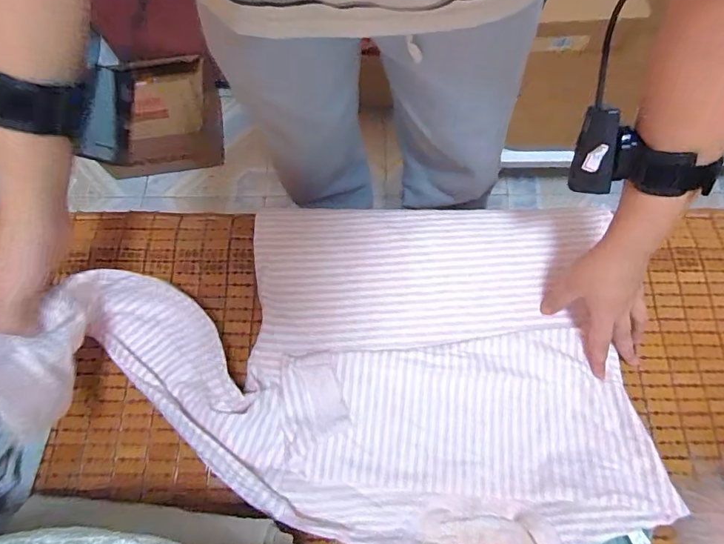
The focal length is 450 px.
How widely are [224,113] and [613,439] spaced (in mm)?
1113

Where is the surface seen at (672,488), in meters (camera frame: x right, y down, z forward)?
(0.282, 0.196, 0.416)

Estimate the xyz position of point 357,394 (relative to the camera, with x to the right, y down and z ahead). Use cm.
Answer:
(-0.5, 12.6, 47.2)

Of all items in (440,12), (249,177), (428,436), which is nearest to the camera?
(440,12)

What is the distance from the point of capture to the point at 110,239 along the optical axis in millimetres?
530

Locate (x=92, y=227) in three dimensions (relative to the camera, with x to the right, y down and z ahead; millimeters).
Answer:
(-322, -54, 534)

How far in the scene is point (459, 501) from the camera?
441 millimetres

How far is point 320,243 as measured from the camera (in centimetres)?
52.8

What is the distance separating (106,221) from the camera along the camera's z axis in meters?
0.54

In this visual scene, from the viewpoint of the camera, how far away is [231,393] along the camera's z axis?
43.9 centimetres

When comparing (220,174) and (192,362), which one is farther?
(220,174)

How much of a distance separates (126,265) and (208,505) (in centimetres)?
27.4

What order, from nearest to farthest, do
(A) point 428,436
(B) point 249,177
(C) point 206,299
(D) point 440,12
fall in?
(D) point 440,12
(A) point 428,436
(C) point 206,299
(B) point 249,177

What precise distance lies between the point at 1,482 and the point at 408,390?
40.0 cm

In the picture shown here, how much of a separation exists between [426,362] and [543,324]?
13.7cm

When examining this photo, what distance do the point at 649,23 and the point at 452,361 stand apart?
39.06 inches

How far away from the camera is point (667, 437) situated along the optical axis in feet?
1.56

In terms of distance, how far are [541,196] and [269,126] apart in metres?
0.81

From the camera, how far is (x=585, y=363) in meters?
0.48

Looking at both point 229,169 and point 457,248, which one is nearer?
point 457,248

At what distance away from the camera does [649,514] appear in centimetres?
41.0

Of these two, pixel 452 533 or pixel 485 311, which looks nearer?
pixel 452 533

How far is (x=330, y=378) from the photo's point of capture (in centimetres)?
47.3
